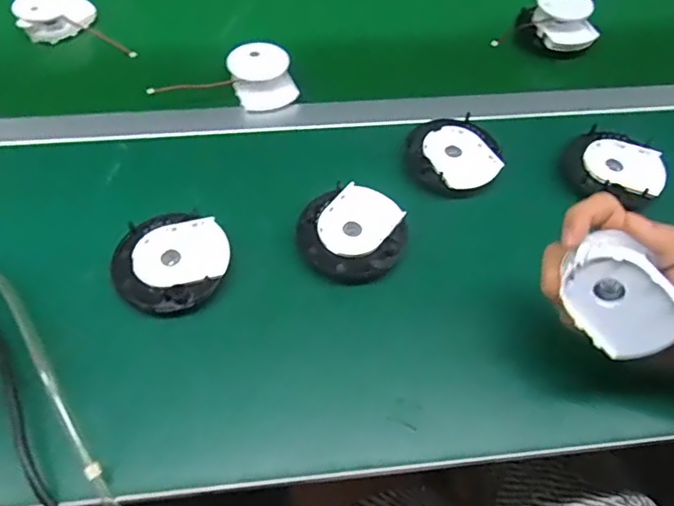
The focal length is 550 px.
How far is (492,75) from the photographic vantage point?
0.684 m

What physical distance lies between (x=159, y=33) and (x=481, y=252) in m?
0.557

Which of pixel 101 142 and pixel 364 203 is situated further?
pixel 101 142

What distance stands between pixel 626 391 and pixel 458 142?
272 millimetres

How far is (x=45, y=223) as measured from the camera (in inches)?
19.63

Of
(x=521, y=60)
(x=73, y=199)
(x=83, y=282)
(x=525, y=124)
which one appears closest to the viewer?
(x=83, y=282)

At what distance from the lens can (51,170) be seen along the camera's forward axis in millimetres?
535

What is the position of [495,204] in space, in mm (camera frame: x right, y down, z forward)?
(153, -47, 525)

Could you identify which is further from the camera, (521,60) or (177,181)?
(521,60)

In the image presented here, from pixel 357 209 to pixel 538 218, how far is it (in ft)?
0.582

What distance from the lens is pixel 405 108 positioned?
0.590 m

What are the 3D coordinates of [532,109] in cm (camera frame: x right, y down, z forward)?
(21.6, -15.8, 60.1)

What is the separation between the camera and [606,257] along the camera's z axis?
1.119 feet

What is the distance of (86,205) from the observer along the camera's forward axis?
1.682 ft

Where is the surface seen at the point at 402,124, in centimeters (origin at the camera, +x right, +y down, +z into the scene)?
(6.9, -13.5, 57.8)

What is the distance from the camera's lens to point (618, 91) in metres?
0.620

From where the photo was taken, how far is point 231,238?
0.483 m

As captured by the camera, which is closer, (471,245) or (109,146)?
(471,245)

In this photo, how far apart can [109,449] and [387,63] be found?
546 mm

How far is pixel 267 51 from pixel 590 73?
1.306 ft

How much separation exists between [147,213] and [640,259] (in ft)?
1.307

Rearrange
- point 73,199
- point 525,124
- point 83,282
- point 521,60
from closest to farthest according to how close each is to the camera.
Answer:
point 83,282
point 73,199
point 525,124
point 521,60

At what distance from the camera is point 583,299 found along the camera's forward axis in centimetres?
36.3
